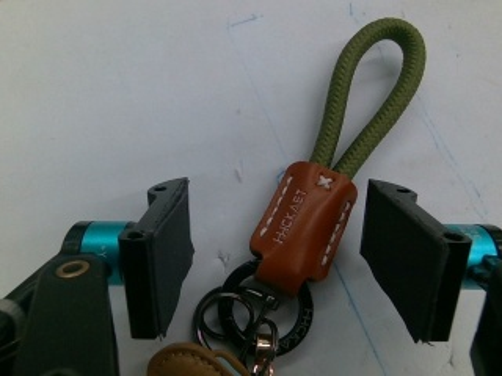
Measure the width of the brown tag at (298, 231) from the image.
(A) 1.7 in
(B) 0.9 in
B
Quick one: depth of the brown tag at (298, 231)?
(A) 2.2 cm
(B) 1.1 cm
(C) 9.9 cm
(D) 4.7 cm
C
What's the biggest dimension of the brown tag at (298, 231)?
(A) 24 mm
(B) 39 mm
B
